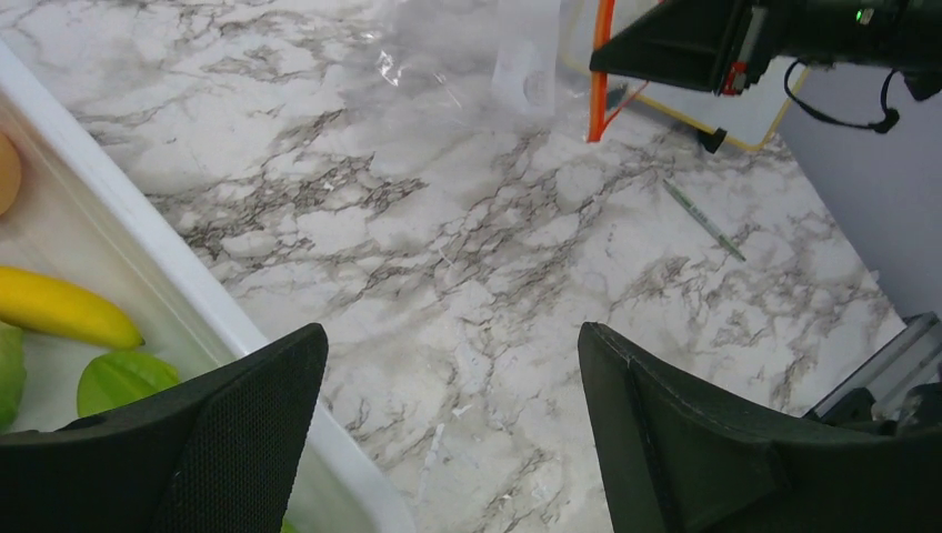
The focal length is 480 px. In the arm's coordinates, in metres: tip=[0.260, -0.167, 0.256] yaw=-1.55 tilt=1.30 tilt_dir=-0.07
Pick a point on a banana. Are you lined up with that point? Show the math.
Banana: at (47, 305)
Going straight down, the gripper lands at: (352, 418)
Gap right in the image ~ -0.192 m
Gap up in the image ~ 0.054 m
Image right, in the arm's axes = (cos(yaw), sin(yaw)) = (cos(-1.55), sin(-1.55)) = (0.021, -1.000)
Image up, in the arm's axes = (-sin(yaw), cos(yaw)) = (1.000, 0.021)
Move = gap right * image right + gap up * image up = -0.192 * (0.021, -1.000) + 0.054 * (1.000, 0.021) = (0.050, 0.193) m
Goal = tip + move = (0.260, -0.167) + (0.050, 0.193) = (0.310, 0.026) m
Length of the move = sqrt(0.050**2 + 0.193**2) = 0.199 m
Lined up (within 0.02 m)? 0.199 >= 0.02, so no
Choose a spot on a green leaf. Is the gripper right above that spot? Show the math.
Green leaf: at (126, 376)
Going straight down, the gripper lands at: (352, 418)
Gap right in the image ~ -0.140 m
Gap up in the image ~ 0.013 m
Image right, in the arm's axes = (cos(yaw), sin(yaw)) = (cos(-1.55), sin(-1.55)) = (0.021, -1.000)
Image up, in the arm's axes = (-sin(yaw), cos(yaw)) = (1.000, 0.021)
Move = gap right * image right + gap up * image up = -0.140 * (0.021, -1.000) + 0.013 * (1.000, 0.021) = (0.010, 0.140) m
Goal = tip + move = (0.260, -0.167) + (0.010, 0.140) = (0.270, -0.027) m
Length of the move = sqrt(0.010**2 + 0.140**2) = 0.140 m
Lined up (within 0.02 m)? 0.140 >= 0.02, so no
